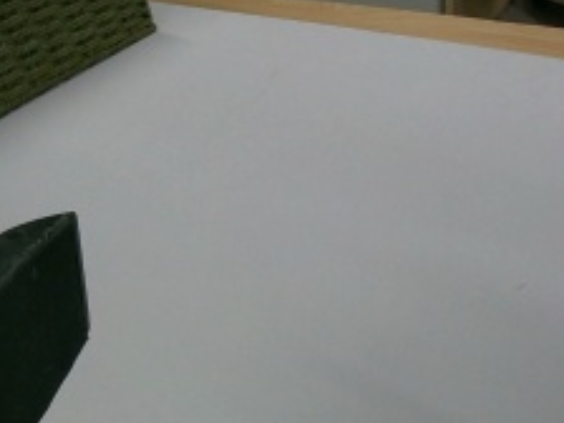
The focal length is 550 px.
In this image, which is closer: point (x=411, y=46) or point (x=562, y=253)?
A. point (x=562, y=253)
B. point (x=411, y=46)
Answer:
A
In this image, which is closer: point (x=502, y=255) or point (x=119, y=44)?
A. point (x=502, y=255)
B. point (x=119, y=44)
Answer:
A
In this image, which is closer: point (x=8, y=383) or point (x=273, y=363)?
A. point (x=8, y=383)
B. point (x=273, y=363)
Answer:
A
